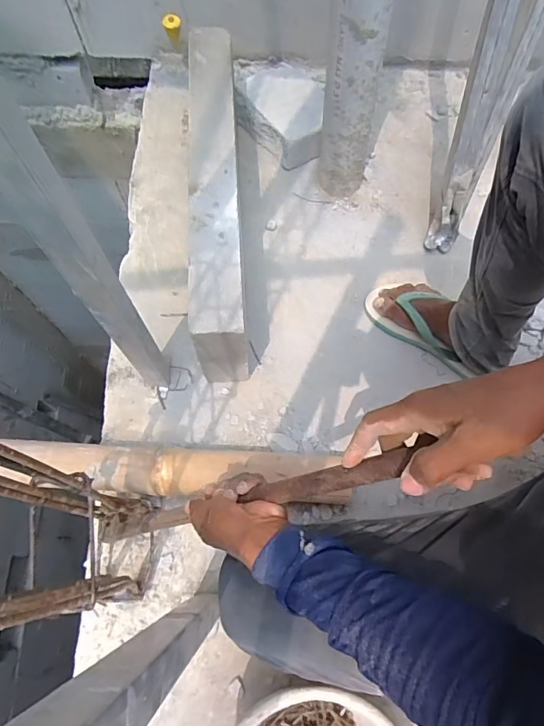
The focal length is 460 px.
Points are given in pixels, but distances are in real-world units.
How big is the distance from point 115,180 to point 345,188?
2.379ft

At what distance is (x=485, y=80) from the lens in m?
0.649

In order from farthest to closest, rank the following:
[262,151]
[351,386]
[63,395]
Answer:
[63,395], [262,151], [351,386]

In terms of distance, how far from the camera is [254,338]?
0.819 m

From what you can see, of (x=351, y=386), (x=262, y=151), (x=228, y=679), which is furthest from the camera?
(x=262, y=151)

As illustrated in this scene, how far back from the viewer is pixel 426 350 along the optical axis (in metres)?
0.800

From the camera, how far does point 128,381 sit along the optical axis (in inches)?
31.33

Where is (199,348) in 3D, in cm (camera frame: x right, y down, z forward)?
(-10.4, -2.0, 66.4)

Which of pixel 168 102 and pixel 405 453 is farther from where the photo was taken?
pixel 168 102

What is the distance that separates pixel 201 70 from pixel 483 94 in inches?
17.74

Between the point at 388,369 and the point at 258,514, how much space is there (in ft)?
1.431

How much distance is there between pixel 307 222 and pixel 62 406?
174.4 centimetres

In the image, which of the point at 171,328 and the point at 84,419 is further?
the point at 84,419

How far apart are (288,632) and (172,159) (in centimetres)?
90.5

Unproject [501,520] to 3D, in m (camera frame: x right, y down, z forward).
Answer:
(0.229, 0.157, 0.444)

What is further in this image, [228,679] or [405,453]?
[228,679]

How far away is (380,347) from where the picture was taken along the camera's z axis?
81.2 centimetres

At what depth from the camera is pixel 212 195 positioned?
69.3cm

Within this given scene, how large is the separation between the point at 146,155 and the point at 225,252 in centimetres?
45.6

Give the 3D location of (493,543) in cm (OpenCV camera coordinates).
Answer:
(21.8, 17.8, 43.9)

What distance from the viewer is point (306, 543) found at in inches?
16.22

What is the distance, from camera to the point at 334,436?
29.59 inches

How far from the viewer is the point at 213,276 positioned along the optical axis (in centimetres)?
64.2
